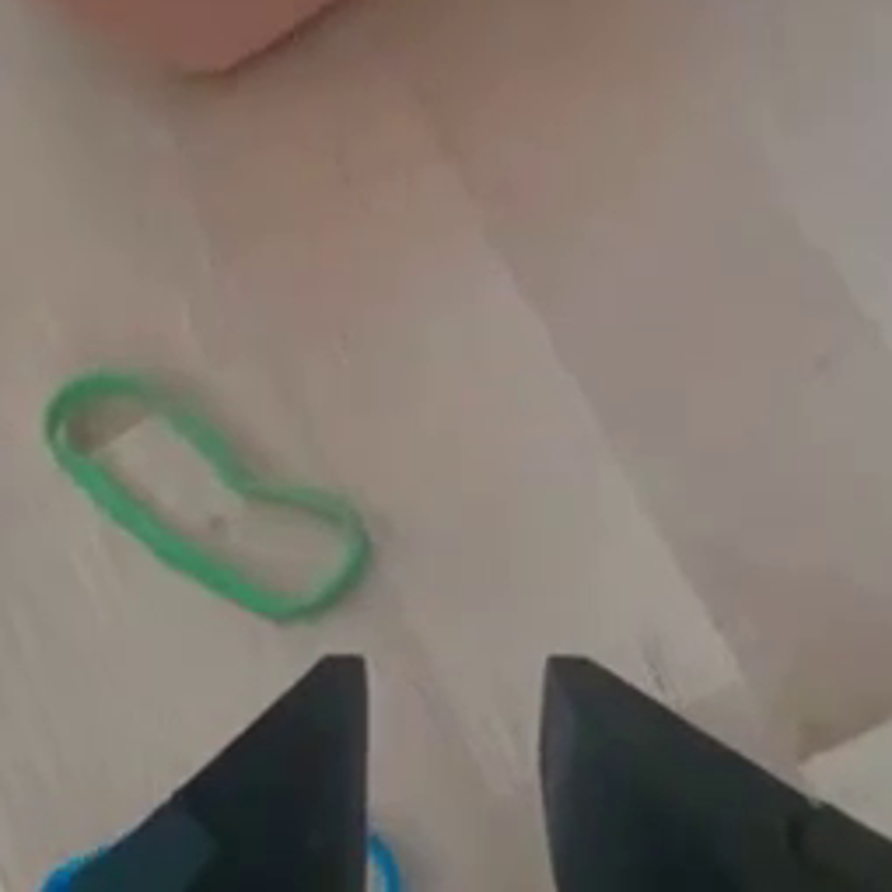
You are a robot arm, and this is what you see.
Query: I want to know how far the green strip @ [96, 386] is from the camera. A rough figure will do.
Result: roughly 24 cm
